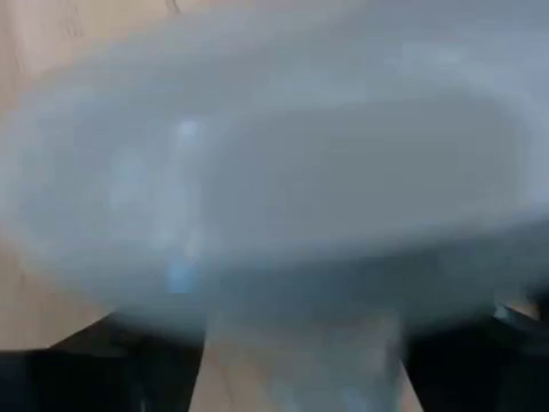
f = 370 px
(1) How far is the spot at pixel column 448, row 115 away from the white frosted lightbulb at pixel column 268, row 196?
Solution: About 0.06 meters, straight-line.
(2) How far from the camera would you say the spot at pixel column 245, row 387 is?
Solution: 0.11 meters, roughly.
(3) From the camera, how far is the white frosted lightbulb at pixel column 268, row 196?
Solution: Approximately 0.10 meters.
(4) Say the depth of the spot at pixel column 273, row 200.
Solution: It's about 0.10 meters away.
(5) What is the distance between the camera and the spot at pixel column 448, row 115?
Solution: 0.11 meters from the camera.
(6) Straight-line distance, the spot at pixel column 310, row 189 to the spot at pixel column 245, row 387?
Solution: 0.06 meters
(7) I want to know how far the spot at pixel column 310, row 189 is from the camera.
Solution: The depth is 0.10 meters.
